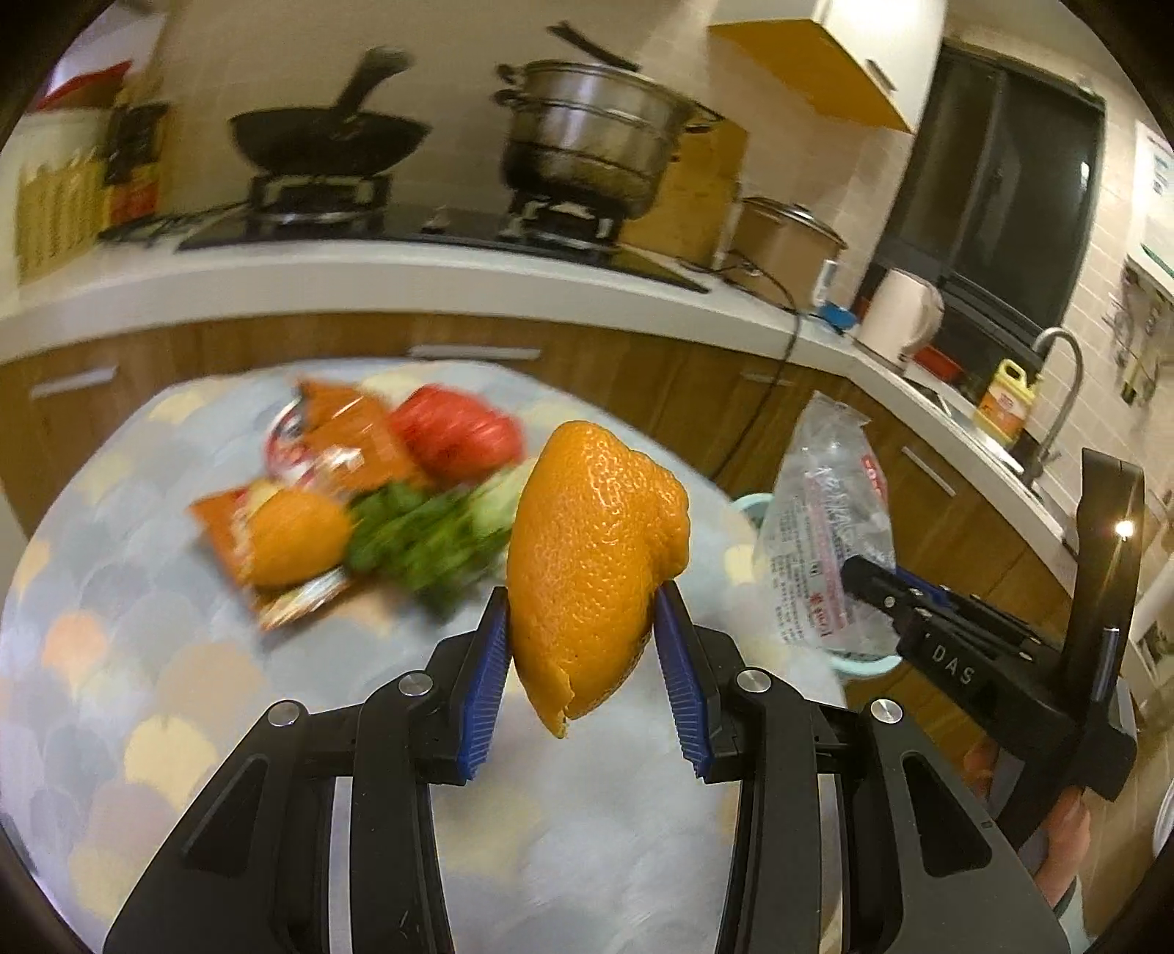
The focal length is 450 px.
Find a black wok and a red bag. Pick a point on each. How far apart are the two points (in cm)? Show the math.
Black wok: at (331, 139), depth ≈ 34.5 cm
Red bag: at (456, 432), depth ≈ 26.2 cm
Offset in the image plane ≈ 43.3 cm
Depth offset = 34.5 - 26.2 = 8.3 cm
Distance = sqrt(offset in the image plane^2 + depth offset^2) = sqrt(43.3^2 + 8.3^2) = 44.1 cm
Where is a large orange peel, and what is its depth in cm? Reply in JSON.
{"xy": [593, 557], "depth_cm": 10.5}
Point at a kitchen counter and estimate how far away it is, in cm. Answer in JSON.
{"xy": [441, 278], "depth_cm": 37.7}
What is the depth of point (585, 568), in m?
0.104
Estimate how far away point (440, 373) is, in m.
0.394
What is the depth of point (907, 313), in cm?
79.3
